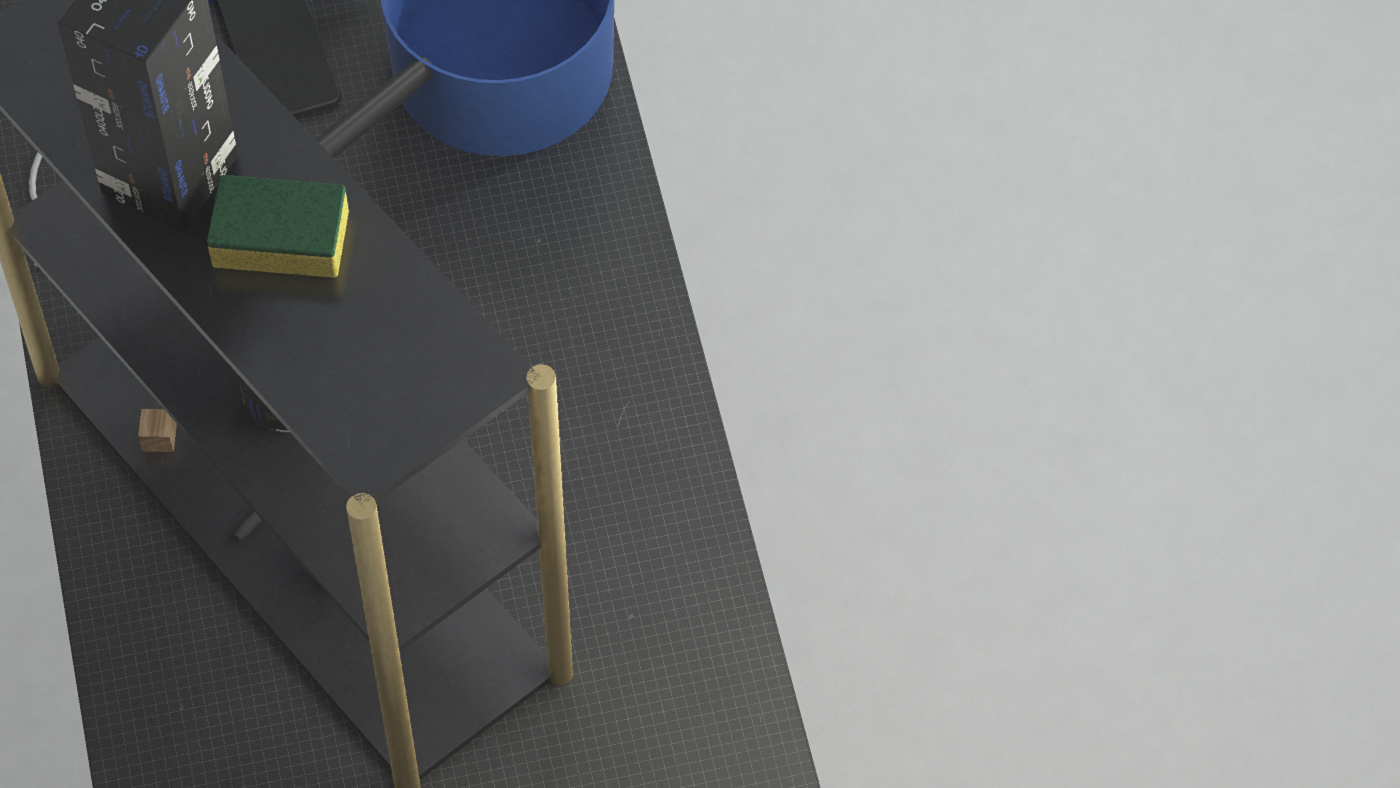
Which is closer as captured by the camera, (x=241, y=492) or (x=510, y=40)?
(x=241, y=492)

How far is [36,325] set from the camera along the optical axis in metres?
2.858

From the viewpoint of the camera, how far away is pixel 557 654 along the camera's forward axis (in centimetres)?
276.1

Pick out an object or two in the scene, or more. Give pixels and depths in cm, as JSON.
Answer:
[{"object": "sponge", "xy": [278, 226], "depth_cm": 242.1}]

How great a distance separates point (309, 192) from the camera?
2.435 meters

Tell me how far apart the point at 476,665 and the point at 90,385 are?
416 millimetres

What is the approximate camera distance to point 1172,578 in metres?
3.783

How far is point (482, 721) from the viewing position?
2785 millimetres

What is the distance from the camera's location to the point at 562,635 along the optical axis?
107.61 inches

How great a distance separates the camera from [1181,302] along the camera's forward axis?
3.953 m

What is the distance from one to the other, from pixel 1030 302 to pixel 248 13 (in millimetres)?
1156

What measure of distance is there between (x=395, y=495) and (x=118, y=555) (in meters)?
0.352

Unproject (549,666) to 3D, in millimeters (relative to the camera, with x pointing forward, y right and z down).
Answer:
(2789, -119, 215)

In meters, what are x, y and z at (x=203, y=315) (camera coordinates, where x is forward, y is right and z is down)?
(2.424, -0.341, -0.054)

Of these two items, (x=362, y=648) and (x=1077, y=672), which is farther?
(x=1077, y=672)

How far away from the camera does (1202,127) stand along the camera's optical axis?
4070 millimetres

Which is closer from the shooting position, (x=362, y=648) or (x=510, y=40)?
(x=362, y=648)

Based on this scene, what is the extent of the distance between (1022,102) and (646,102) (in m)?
0.435
